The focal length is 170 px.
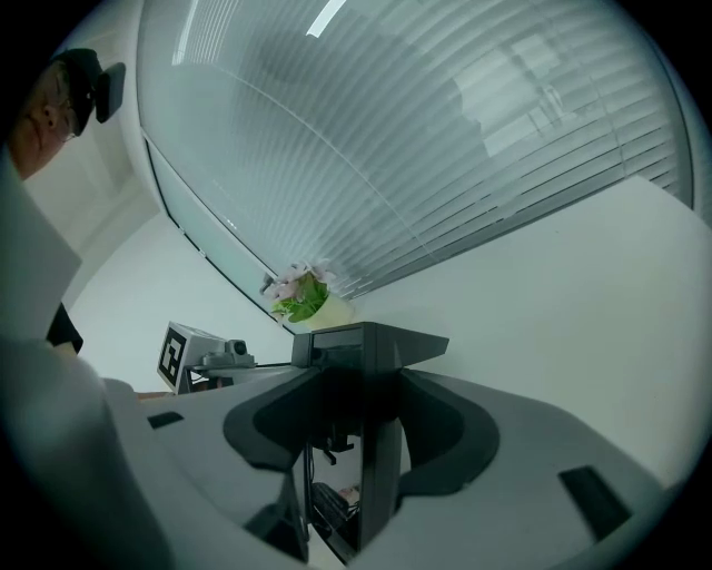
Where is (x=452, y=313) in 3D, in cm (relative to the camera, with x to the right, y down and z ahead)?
(12.9, 4.0, 21.1)

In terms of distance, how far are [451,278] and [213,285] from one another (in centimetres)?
164.8

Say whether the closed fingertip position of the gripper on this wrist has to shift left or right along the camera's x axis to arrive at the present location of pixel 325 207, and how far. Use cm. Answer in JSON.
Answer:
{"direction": "left", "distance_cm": 6.3}

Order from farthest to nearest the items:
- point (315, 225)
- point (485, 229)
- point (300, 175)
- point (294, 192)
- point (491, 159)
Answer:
1. point (315, 225)
2. point (294, 192)
3. point (300, 175)
4. point (485, 229)
5. point (491, 159)

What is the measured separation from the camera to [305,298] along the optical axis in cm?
36.3

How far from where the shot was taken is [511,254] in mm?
186

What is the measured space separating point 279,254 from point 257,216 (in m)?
0.145

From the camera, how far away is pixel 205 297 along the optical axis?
1113 millimetres

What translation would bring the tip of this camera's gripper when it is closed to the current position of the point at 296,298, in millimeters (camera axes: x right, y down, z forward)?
(-132, -20, 262)

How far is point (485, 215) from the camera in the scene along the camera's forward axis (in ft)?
0.714

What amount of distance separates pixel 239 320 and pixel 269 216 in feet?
3.905

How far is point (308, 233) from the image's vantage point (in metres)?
0.417

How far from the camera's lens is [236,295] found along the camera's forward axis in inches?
49.19

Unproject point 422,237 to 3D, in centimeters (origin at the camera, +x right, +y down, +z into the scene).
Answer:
(12.0, -8.7, 29.9)

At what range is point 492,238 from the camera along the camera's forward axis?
0.773 feet

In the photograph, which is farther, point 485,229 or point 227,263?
point 227,263

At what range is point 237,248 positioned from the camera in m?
0.693

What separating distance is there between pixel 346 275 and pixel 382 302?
0.157 metres

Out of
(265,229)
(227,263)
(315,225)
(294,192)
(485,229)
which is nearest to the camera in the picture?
(485,229)

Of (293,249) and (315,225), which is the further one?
(293,249)

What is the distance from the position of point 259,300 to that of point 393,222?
1.218m

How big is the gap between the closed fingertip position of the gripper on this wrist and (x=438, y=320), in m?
0.167

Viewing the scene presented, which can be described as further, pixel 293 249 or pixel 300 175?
pixel 293 249

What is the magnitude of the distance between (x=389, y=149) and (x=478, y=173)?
0.134m

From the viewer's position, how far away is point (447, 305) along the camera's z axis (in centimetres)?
22.6

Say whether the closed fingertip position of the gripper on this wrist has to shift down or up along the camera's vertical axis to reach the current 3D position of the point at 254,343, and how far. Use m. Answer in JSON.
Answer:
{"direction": "down", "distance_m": 0.445}

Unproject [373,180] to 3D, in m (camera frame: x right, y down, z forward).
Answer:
(0.026, -0.176, 0.260)
